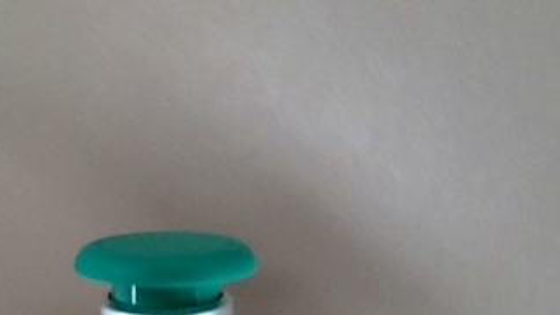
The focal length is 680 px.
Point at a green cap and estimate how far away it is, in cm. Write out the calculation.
Position in the image: (167, 274)
Opposite edges: (79, 273), (253, 273)
Size in the image = 253 − 79 = 174 px
Physical size ≈ 3.8 cm
Depth = focal length × physical size / size in the image = 680 × 3.8 / 174 = 14.9 cm
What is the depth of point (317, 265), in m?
0.325
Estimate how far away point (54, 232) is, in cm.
33.7
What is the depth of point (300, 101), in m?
0.316
